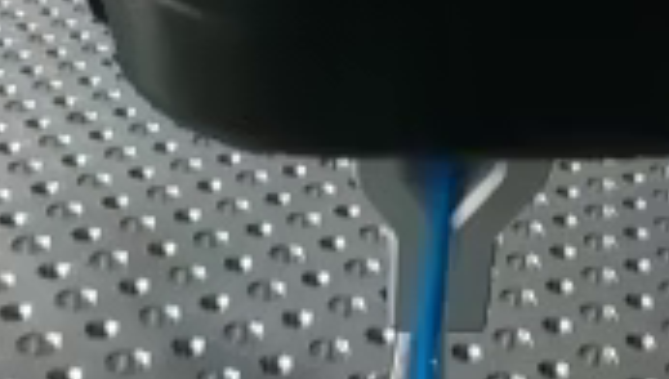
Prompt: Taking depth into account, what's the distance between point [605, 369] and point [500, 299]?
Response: That's roughly 3.4 cm.

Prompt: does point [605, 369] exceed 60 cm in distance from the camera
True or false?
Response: False

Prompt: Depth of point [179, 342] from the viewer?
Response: The depth is 26.0 cm.

